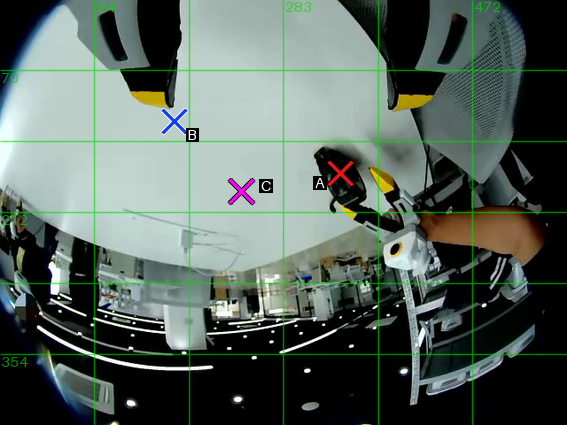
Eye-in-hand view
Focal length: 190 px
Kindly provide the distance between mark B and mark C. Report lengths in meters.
approx. 0.198 m

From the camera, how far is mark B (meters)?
approx. 0.214 m

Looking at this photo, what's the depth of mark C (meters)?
approx. 0.377 m

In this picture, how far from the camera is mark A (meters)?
approx. 0.288 m

